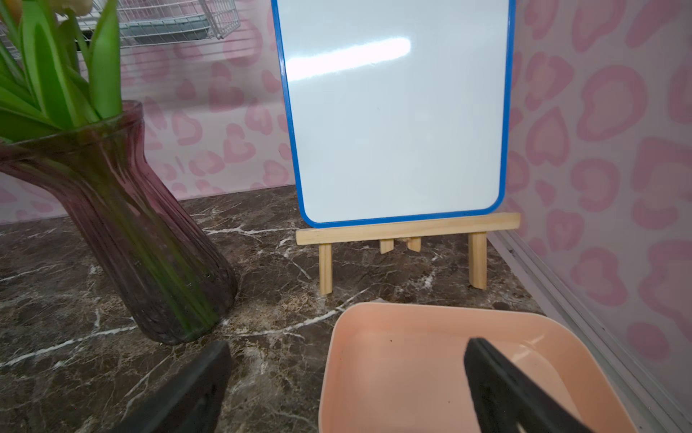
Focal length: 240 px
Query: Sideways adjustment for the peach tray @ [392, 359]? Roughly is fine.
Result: 5 cm to the right or so.
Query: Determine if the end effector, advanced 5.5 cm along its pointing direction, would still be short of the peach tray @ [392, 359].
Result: yes
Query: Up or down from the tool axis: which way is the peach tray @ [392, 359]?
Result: Move the gripper down.
